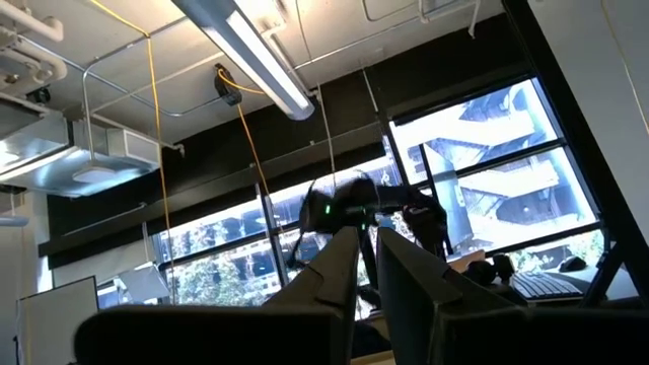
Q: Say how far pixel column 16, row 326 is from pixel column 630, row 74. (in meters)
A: 5.99 meters
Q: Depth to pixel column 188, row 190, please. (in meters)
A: 3.53 meters
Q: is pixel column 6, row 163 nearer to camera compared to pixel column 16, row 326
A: yes
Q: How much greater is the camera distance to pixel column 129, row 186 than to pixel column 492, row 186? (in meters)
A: 0.67 meters
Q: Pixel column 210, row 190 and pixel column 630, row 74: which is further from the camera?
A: pixel column 210, row 190
